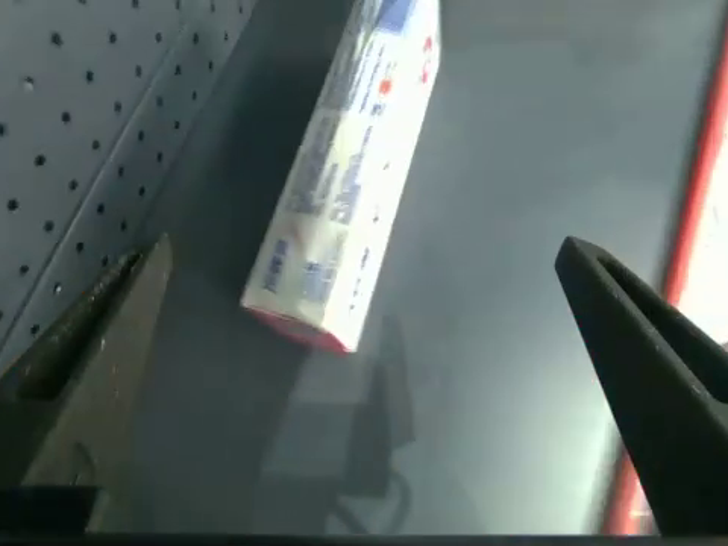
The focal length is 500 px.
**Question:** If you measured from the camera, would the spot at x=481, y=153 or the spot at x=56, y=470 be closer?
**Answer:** the spot at x=56, y=470

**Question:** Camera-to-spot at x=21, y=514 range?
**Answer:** 6.0 centimeters

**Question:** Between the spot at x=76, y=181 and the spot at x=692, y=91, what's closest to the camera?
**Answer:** the spot at x=76, y=181

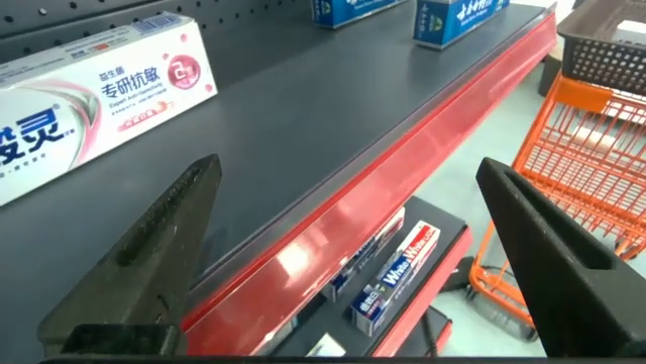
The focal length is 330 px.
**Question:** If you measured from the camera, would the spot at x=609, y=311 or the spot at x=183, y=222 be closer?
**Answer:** the spot at x=609, y=311

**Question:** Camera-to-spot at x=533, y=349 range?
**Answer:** 99.6 centimeters

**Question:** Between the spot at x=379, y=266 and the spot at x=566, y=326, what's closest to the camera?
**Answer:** the spot at x=566, y=326

